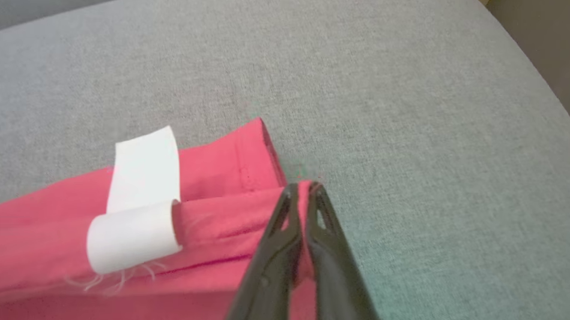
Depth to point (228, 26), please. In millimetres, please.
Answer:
242 mm
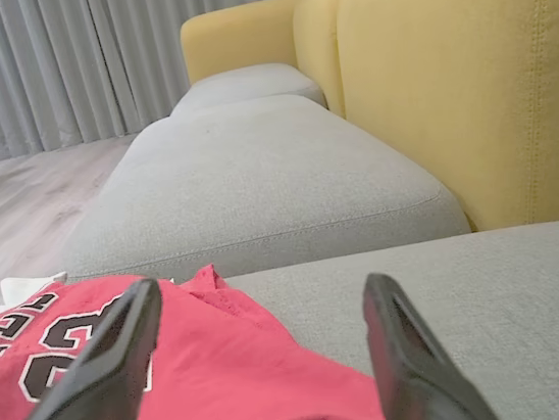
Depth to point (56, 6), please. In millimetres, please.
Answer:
3402 mm
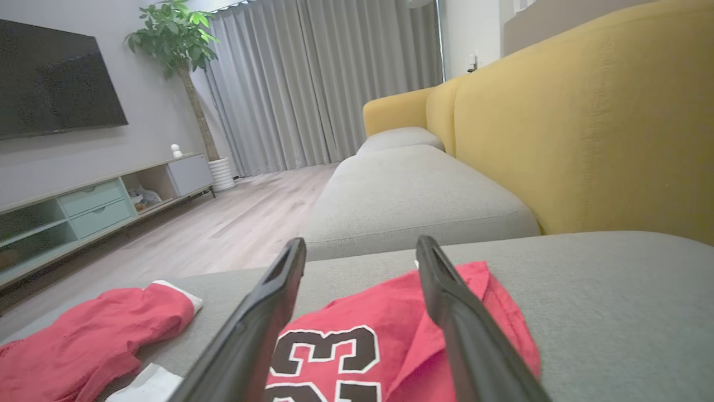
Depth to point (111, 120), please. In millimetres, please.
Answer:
2168 mm
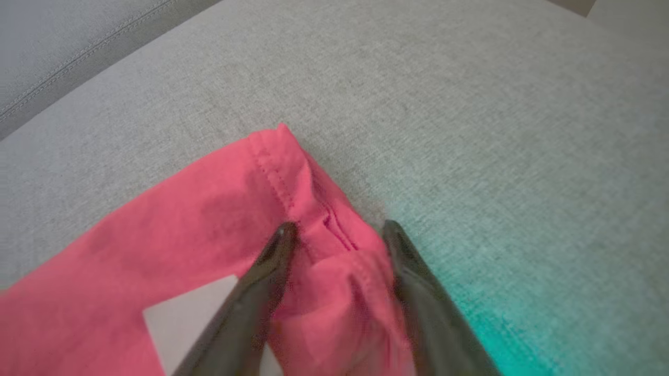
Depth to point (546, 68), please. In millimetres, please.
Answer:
124 mm
